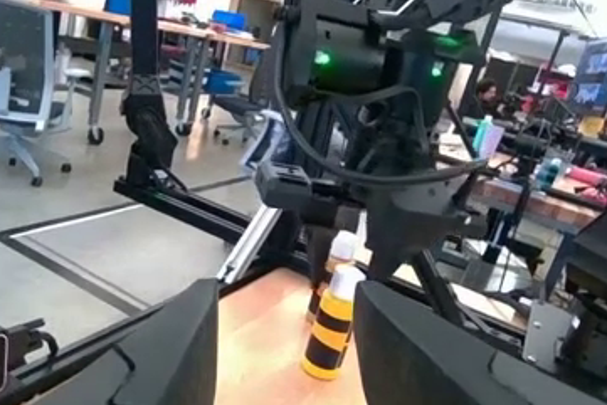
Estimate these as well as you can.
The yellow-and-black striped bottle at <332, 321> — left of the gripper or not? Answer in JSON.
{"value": false}

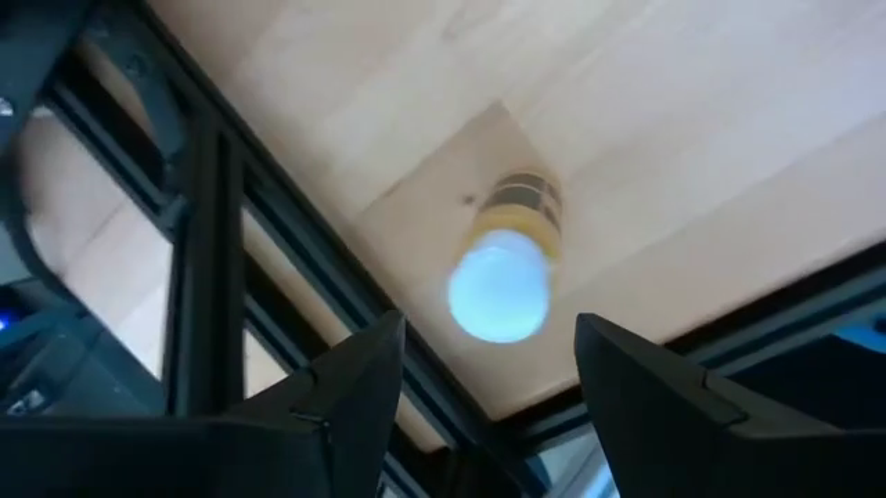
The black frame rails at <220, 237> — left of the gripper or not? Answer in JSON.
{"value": true}

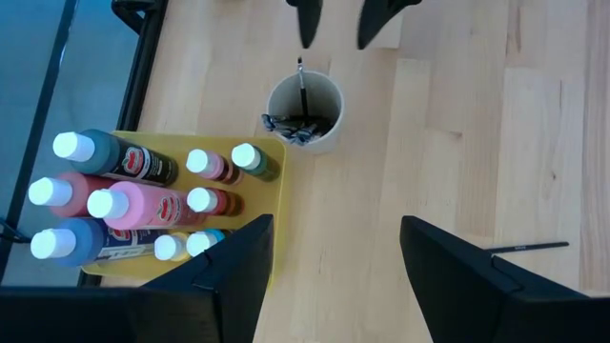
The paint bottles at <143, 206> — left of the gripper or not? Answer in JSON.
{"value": true}

